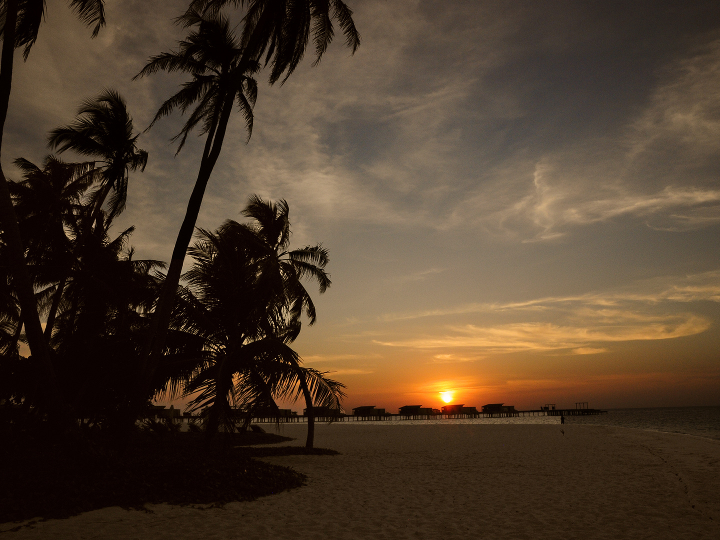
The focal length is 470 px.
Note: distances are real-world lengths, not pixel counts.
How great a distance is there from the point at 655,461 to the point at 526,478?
637cm

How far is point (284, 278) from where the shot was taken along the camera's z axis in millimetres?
19245

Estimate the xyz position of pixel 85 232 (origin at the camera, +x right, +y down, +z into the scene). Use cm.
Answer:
(-936, -128, 1606)

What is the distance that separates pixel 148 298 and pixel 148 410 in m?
4.11

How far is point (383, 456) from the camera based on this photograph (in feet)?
60.7

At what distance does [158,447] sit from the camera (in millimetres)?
14774

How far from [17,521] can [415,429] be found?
116 feet

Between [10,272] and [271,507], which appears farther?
[10,272]

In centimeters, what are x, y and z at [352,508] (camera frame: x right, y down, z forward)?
(-16, 471, 936)

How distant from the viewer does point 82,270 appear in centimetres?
1610

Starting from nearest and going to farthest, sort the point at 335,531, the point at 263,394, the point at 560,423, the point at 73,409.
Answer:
the point at 335,531 < the point at 73,409 < the point at 263,394 < the point at 560,423

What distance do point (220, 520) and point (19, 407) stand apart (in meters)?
12.3

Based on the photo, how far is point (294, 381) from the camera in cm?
1450

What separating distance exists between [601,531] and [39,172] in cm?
2094

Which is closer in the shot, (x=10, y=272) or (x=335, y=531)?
(x=335, y=531)

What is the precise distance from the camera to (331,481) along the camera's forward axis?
40.4ft

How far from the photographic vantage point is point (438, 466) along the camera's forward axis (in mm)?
15366

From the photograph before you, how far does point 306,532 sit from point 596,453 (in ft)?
51.7

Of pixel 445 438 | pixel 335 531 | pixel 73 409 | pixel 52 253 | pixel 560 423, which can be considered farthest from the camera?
pixel 560 423

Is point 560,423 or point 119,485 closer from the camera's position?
point 119,485

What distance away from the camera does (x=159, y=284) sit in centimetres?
1469

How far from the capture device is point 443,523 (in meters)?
8.29

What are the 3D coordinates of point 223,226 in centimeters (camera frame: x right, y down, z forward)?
(-515, -162, 1777)
